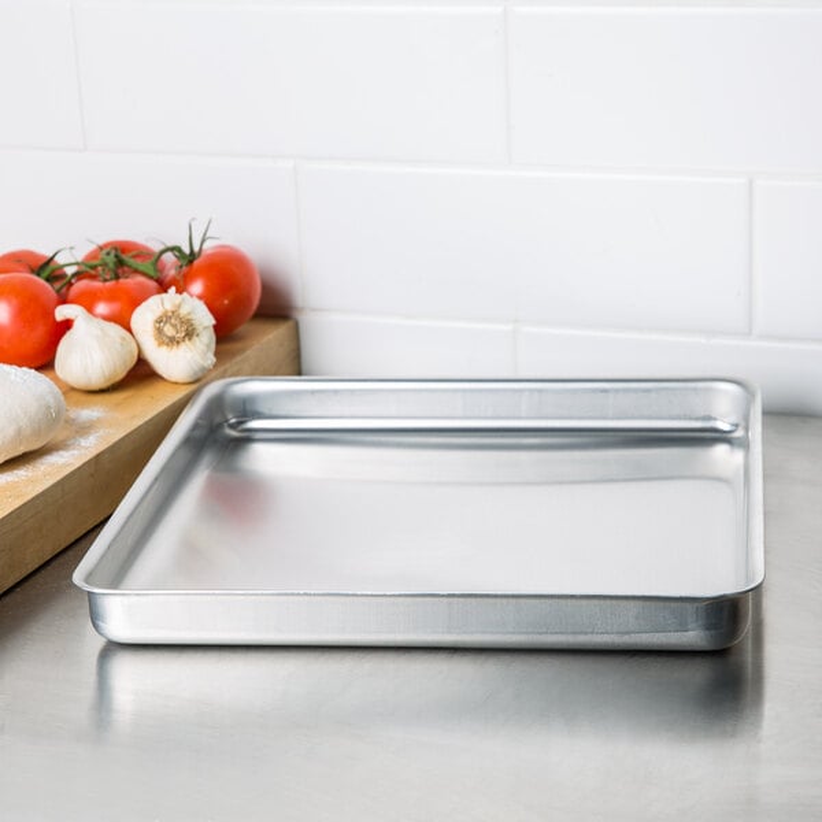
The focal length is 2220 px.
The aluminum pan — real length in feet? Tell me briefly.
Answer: About 1.2 feet, I think.
